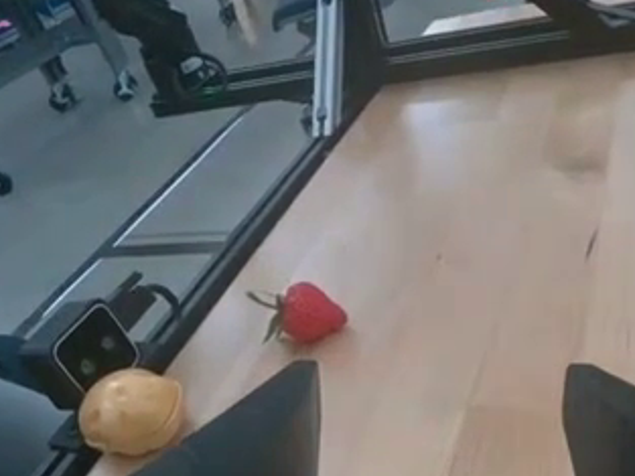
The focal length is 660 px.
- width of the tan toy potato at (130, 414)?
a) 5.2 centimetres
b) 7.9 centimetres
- a)
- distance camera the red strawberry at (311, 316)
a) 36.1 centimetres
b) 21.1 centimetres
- a)
